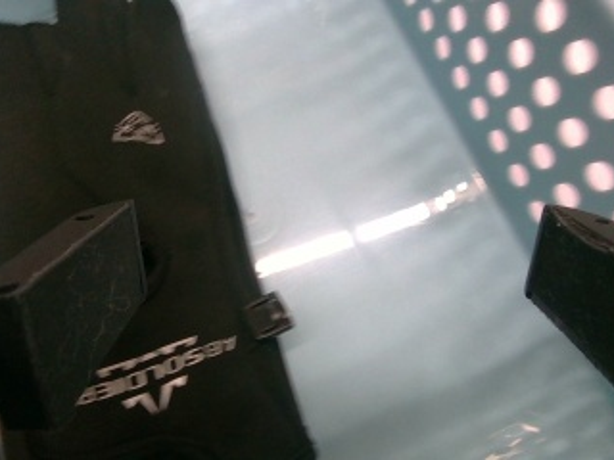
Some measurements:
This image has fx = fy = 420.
[request] Looking at this photo, would you say the point at (100,332) is nearer to the camera than the point at (595,391)?
[reply] yes
[request] How far does the black fingerless glove located at (93,144) lie from the point of view of this shot (m)?
[reply] about 0.135 m
[request] Which one is deeper in the image, the point at (505,96) or the point at (430,56)?
[reply] the point at (430,56)
[request] What's the camera's distance to the point at (185,240) (m)?
[reply] about 0.129 m
[request] What's the depth of the point at (545,432) in this frame (m)?
[reply] about 0.145 m
